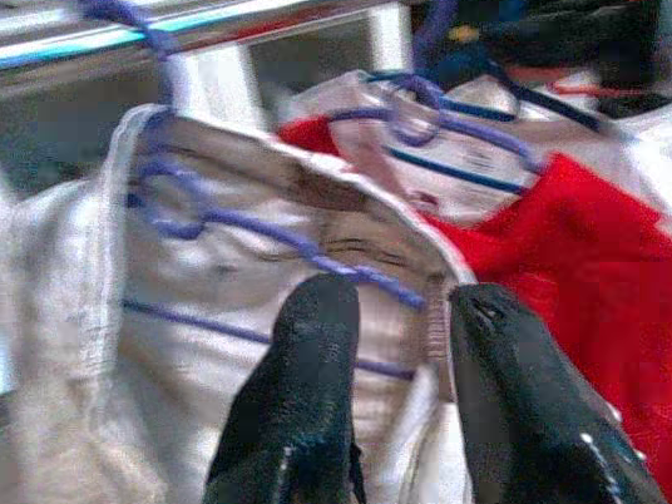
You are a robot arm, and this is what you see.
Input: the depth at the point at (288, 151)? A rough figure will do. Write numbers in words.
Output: twenty-two centimetres
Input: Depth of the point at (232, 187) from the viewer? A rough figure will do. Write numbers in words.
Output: twenty-three centimetres
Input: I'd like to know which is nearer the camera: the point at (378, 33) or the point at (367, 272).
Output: the point at (367, 272)
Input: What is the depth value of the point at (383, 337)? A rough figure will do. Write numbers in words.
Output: twenty-six centimetres
